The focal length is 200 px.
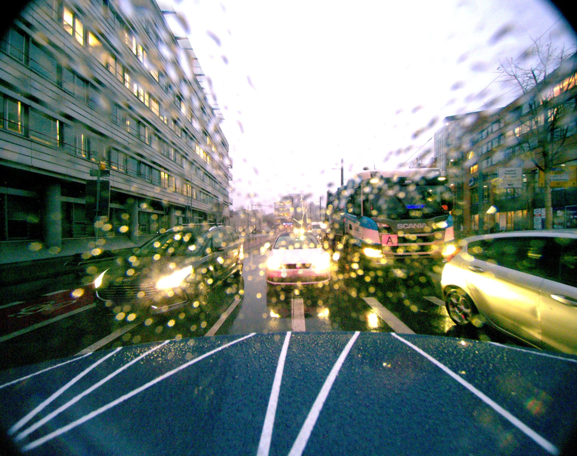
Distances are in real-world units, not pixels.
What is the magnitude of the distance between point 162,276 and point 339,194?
7.15 metres

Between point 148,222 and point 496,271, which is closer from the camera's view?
point 496,271

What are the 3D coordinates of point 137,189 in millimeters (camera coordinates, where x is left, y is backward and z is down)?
(12131, -16167, -3265)

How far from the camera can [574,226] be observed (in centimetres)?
2721

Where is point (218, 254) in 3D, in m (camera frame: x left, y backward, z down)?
(1.67, -4.76, 0.57)

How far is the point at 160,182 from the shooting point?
62.9ft

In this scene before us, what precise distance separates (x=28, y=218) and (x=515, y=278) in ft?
59.7

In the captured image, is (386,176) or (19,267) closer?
(386,176)

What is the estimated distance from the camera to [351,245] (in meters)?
6.10

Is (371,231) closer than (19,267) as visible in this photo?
Yes

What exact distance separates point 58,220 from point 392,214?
1628 centimetres

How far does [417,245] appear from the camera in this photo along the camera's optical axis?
202 inches

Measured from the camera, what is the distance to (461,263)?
305 centimetres

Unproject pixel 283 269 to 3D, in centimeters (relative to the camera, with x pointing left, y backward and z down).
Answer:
(16, -495, 97)

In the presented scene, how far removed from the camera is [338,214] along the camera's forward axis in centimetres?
925

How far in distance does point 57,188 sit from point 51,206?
1.00m

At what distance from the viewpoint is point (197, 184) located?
28.3m

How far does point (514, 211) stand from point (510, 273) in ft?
129

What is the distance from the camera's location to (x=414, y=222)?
495 cm

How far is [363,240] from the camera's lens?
5.32 m

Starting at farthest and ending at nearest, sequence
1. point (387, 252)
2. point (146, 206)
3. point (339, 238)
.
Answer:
1. point (146, 206)
2. point (339, 238)
3. point (387, 252)

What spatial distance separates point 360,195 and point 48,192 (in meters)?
15.2

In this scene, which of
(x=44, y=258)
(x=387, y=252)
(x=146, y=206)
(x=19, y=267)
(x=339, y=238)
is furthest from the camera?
(x=146, y=206)
